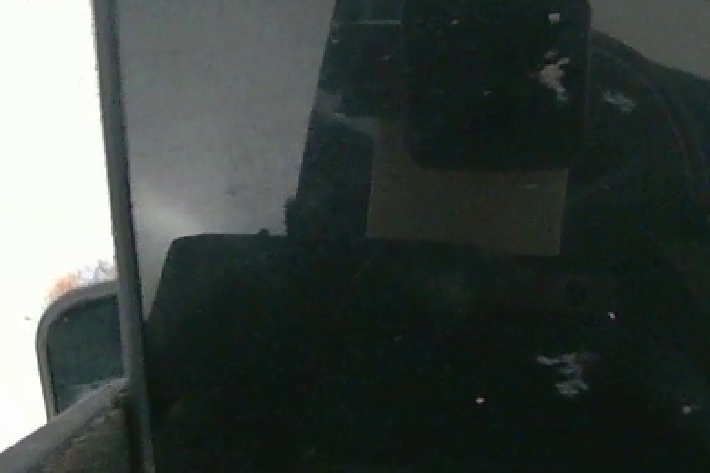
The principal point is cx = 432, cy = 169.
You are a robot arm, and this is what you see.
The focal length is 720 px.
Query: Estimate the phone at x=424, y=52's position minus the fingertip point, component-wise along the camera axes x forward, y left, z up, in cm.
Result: (-1.5, 0.2, 4.6)
